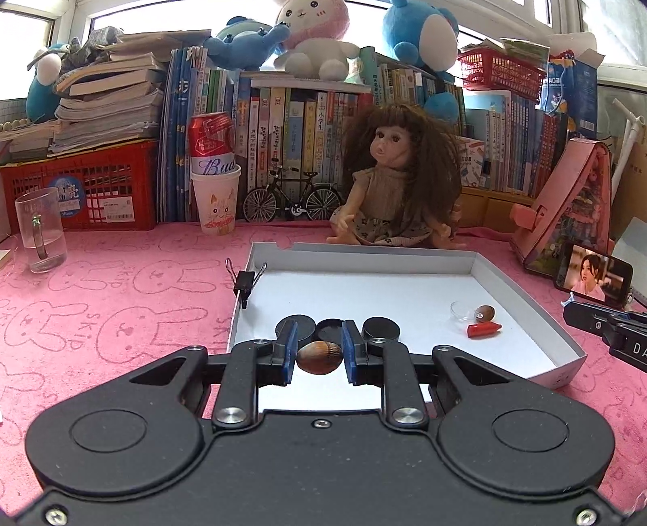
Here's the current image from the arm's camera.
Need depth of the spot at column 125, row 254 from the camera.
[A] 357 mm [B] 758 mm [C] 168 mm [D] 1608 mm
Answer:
[A]
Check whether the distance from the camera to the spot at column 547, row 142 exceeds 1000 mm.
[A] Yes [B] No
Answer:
[B]
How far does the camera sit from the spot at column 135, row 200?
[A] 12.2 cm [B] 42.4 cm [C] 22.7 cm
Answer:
[B]
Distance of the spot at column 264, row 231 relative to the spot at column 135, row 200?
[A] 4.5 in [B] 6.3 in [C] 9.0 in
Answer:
[C]
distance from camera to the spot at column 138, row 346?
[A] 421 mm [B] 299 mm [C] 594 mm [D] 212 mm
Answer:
[D]
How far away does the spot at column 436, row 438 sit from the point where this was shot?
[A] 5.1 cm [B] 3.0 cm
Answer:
[A]
